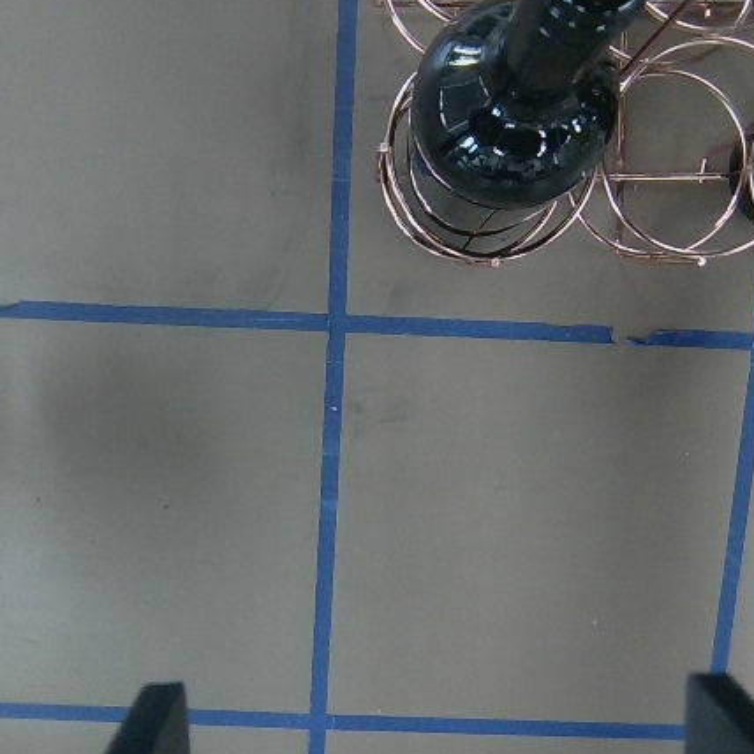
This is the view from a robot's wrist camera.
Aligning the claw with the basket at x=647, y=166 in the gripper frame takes 0.136 metres to the right and 0.155 metres up.
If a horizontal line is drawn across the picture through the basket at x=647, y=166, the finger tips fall below it.
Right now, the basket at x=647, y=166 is 0.357 metres from the gripper tips.
